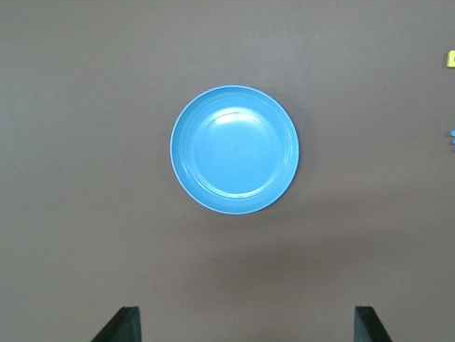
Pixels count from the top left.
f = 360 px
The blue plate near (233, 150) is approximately 19.9 cm in width.
